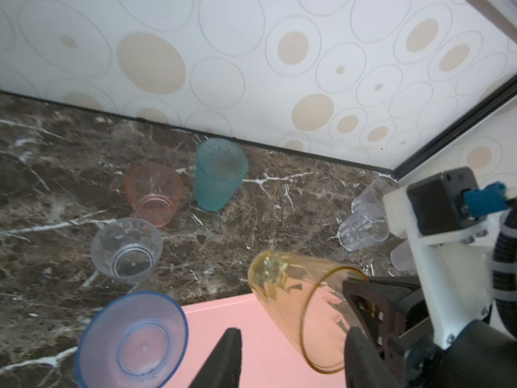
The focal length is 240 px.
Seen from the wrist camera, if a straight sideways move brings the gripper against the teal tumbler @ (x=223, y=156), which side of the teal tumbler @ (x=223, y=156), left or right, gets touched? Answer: right
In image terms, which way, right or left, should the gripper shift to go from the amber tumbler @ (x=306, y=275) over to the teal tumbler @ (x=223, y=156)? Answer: left
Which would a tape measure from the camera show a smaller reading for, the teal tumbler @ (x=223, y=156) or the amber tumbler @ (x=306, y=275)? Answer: the amber tumbler
